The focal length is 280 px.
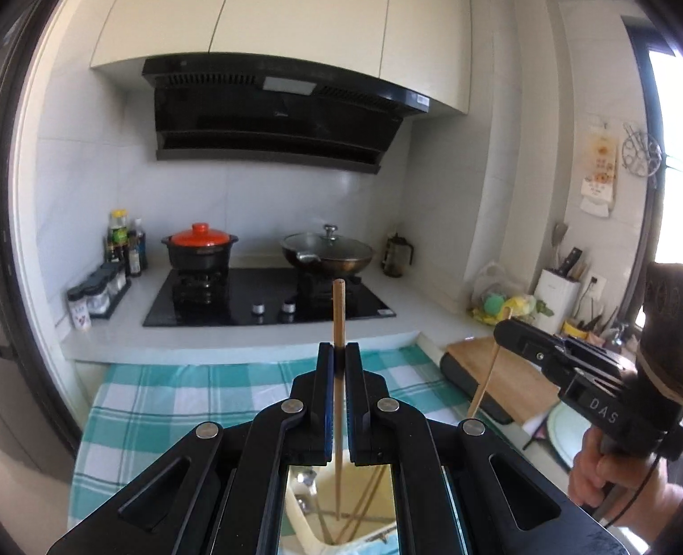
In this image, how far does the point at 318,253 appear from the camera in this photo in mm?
815

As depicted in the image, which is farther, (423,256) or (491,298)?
(423,256)

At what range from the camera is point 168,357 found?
1.756 feet

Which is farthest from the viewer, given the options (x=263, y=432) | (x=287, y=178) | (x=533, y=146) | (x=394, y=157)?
(x=394, y=157)

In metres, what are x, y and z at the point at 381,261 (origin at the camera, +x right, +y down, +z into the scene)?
(0.196, -0.079, 1.331)

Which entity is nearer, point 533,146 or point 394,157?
point 533,146

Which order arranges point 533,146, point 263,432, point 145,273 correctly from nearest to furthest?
point 263,432 → point 533,146 → point 145,273

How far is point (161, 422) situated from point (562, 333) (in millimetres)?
1184

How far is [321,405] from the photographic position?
7.7 centimetres

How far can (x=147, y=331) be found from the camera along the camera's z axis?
0.563m

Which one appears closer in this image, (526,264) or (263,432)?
(263,432)

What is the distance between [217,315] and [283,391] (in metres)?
0.296

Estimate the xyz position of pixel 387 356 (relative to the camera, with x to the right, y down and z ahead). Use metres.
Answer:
(0.127, 0.218, 0.733)

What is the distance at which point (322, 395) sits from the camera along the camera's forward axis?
82 mm

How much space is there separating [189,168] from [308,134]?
18.77 inches

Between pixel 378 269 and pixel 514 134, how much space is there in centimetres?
85.4

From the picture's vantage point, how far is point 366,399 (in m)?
0.079

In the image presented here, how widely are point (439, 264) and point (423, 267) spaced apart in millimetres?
95

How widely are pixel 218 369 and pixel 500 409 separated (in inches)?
25.64

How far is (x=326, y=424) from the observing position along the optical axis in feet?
0.233

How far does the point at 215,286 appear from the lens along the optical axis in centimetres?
79.2

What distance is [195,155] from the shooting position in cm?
81.7

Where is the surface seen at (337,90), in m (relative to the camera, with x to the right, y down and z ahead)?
(-0.009, -0.582, 0.718)
